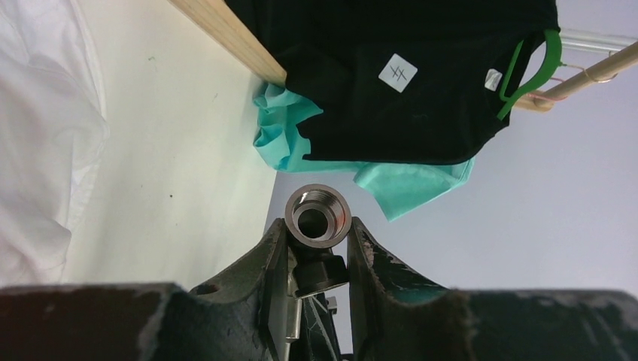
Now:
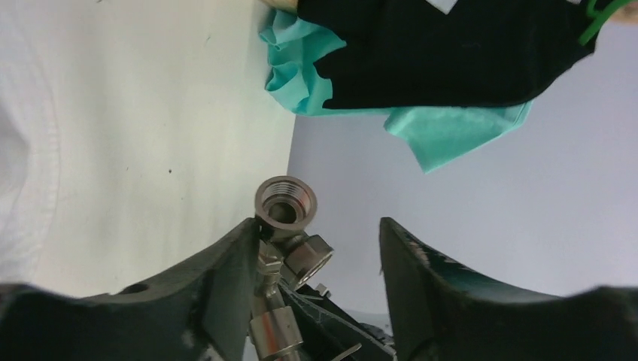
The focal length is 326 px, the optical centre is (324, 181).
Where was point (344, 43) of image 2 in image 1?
[321, 111]
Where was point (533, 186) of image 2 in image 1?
[485, 242]
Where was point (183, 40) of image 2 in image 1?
[198, 95]
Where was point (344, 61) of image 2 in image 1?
[321, 124]
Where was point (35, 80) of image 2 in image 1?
[100, 104]
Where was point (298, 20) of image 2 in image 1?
[285, 91]
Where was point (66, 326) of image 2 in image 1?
on the gripper
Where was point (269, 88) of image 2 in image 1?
[257, 144]
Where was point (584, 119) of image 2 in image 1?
[520, 185]
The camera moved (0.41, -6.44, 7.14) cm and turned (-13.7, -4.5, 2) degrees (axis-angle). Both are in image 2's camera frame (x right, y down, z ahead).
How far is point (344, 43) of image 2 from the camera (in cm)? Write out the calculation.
Same point in image 1: (321, 111)
Lens distortion: small
Corrected for the turn = (321, 111) rotated by (13.7, 4.5, -2) degrees = (344, 23)
Disparity in y = 23 - 43 = -20 px
Pixels from centre = 23 - 181 = -158 px
Depth = (focal length * move down - pixels from centre * move ahead) / disparity = (326 * (-6.44) - (-158) * 7.14) / (-20) = (-2099.44 - (-1128.12)) / (-20) = -971.32 / (-20) = 48.6 cm
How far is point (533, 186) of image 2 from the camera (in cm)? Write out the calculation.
Same point in image 1: (485, 242)
Lens distortion: small
Corrected for the turn = (485, 242) rotated by (13.7, 4.5, -2) degrees = (516, 158)
Disparity in y = 158 - 186 = -28 px
Pixels from centre = 158 - 181 = -23 px
Depth = (focal length * move down - pixels from centre * move ahead) / disparity = (326 * (-6.44) - (-23) * 7.14) / (-28) = (-2099.44 - (-164.22)) / (-28) = -1935.22 / (-28) = 69.1 cm
